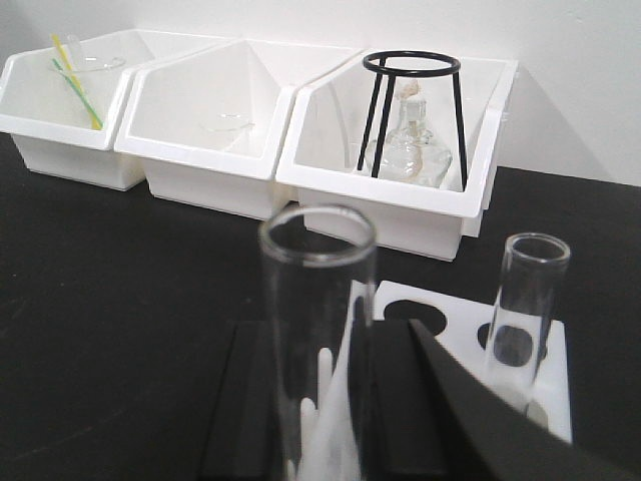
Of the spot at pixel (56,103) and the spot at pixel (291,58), the spot at pixel (291,58) is higher.
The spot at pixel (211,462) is 15.7 centimetres above the table.
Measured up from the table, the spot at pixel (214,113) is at 5.0 centimetres.
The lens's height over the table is 22.0 centimetres.
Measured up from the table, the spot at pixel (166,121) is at 6.5 centimetres.
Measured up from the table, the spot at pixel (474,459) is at 16.2 centimetres.
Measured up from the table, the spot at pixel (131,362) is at 0.0 centimetres.
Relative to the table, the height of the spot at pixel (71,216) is 0.0 centimetres.
